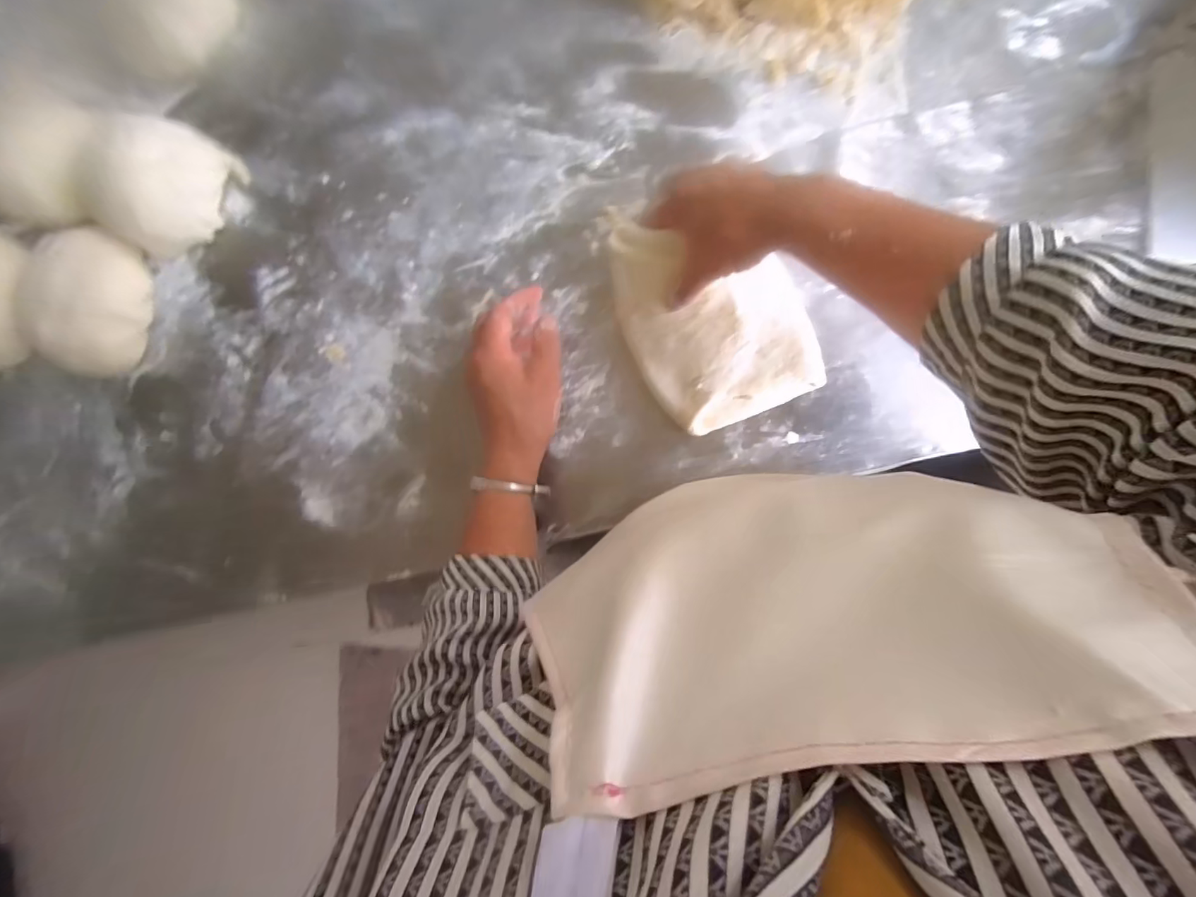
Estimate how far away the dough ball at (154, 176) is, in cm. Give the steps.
Endpoints: (87, 148), (224, 222)
Real size ≈ 14.7 cm
Size in pixels = √((224 - 87)² + (222 - 148)²) = 156 px
Focal length ≈ 510 px
Depth = focal length · real size / size in pixels = 510 · 14.7 / 156 = 48.1 cm
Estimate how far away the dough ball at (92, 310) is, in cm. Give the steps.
Endpoints: (83, 227), (83, 374)
Real size ≈ 14.2 cm
Size in pixels = 374 - 227 = 147 px
Depth = focal length · real size / size in pixels = 510 · 14.2 / 147 = 49.3 cm
